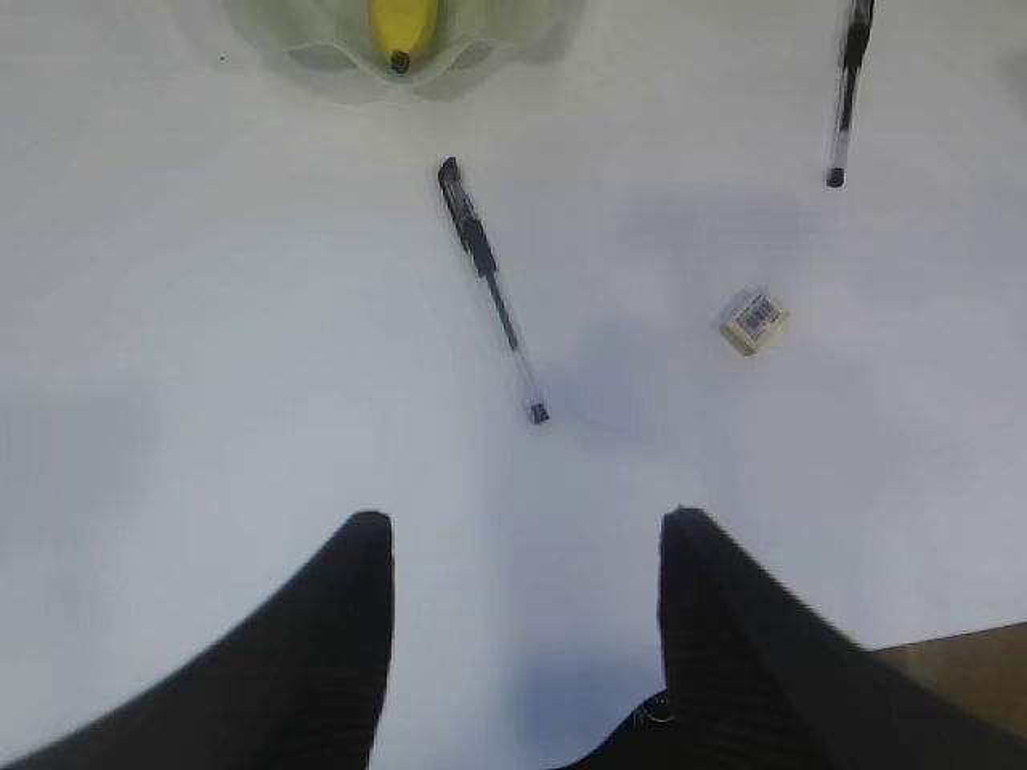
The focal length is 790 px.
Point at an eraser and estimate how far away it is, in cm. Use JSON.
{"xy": [755, 320], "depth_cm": 42.5}
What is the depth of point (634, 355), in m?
0.421
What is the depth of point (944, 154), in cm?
48.5
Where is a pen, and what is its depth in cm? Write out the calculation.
Position in the image: (490, 281)
Edges: (443, 161), (545, 421)
Size in the image = √((545 − 443)² + (421 − 161)²) = 279 px
True size ≈ 15.1 cm
Depth = focal length × true size / size in the image = 790 × 15.1 / 279 = 42.8 cm
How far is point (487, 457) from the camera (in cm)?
39.6
